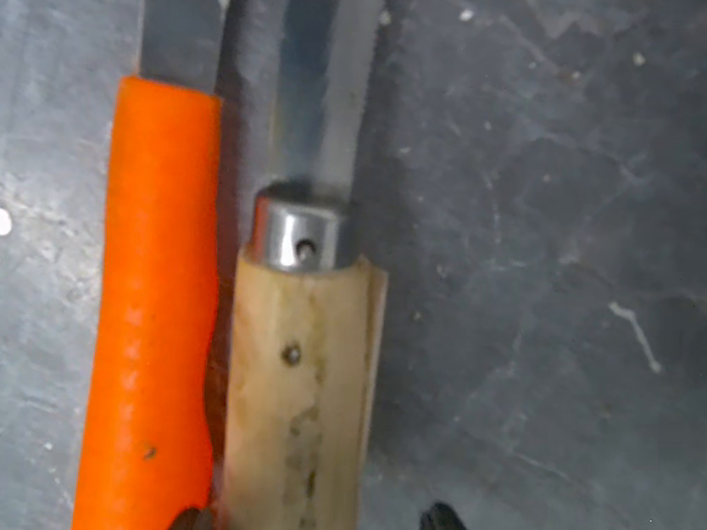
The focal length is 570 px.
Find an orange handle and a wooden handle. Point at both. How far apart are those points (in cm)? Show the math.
Orange handle: pixel (147, 442), depth ≈ 9.1 cm
Wooden handle: pixel (305, 343), depth ≈ 8.0 cm
Offset in the image plane ≈ 3.1 cm
Depth offset = 9.1 - 8.0 = 1.1 cm
Distance = √(offset in the image plane² + depth offset²) = √(3.1² + 1.1²) = 3.3 cm
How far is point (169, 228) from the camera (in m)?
0.088
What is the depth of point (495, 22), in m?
0.089
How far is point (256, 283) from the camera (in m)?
0.081
